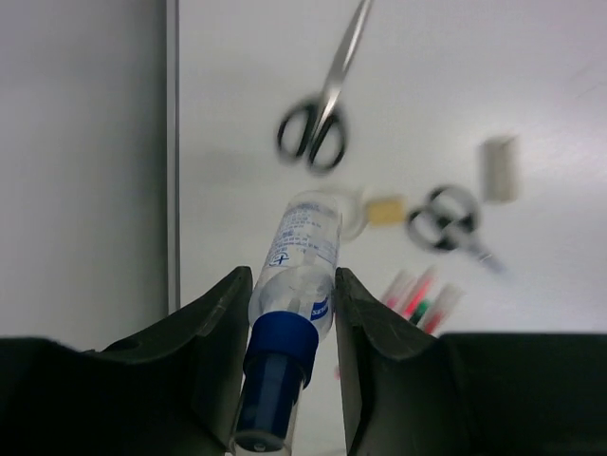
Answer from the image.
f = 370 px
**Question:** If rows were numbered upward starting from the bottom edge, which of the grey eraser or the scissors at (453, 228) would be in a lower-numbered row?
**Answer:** the scissors

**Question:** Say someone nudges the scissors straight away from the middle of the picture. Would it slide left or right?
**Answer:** right

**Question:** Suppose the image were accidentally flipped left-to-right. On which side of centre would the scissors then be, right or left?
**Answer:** left

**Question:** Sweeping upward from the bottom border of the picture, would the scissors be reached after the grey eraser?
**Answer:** no

